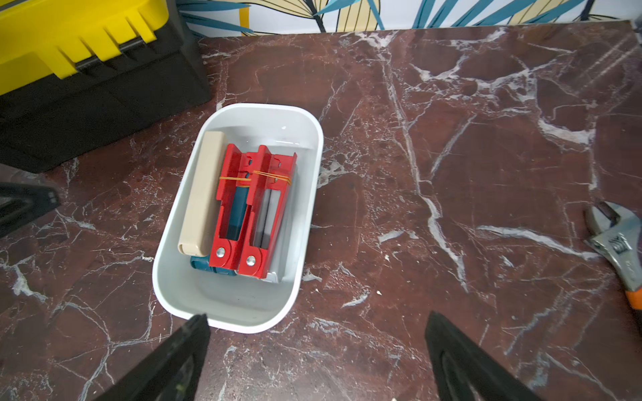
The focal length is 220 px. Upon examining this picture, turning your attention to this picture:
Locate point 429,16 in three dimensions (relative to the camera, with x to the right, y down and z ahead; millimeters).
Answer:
(202, -299, 397)

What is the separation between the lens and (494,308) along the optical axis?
25.3 cm

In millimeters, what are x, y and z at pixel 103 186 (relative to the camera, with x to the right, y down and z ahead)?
(-347, -17, 368)

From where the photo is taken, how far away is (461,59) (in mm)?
360

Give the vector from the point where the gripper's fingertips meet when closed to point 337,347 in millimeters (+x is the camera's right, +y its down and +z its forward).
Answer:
(25, 110, 164)

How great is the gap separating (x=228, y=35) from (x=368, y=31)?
283 millimetres

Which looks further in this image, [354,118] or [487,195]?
[354,118]

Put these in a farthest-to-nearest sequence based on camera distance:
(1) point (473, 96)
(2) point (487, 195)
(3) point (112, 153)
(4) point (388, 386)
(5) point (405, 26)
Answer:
1. (5) point (405, 26)
2. (3) point (112, 153)
3. (1) point (473, 96)
4. (2) point (487, 195)
5. (4) point (388, 386)

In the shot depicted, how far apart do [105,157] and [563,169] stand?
688mm

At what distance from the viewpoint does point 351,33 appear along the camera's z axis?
40.6 cm

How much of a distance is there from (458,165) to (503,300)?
159 mm

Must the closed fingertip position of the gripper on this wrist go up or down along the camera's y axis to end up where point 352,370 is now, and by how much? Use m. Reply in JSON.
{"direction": "down", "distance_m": 0.129}

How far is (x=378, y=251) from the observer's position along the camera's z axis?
286mm

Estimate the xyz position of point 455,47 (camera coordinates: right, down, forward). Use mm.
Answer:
(230, -230, 369)

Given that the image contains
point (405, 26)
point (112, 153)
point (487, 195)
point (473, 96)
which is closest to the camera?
point (487, 195)

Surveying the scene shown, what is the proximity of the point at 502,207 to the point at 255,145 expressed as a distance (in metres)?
0.348

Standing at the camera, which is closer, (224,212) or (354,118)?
(224,212)

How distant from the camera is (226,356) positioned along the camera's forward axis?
27.0cm

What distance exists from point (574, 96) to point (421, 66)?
0.211 metres

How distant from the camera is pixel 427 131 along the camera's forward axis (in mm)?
329

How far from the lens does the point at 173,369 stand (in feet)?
0.242

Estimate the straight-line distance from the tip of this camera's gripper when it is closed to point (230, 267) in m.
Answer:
0.174

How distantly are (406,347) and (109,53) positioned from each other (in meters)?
0.461

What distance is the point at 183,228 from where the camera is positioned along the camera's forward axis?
0.826ft

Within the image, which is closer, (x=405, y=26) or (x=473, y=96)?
(x=473, y=96)

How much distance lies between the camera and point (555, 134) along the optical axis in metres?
0.305

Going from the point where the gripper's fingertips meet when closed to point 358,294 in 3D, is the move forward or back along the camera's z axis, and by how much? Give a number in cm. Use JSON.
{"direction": "forward", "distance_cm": 17.9}
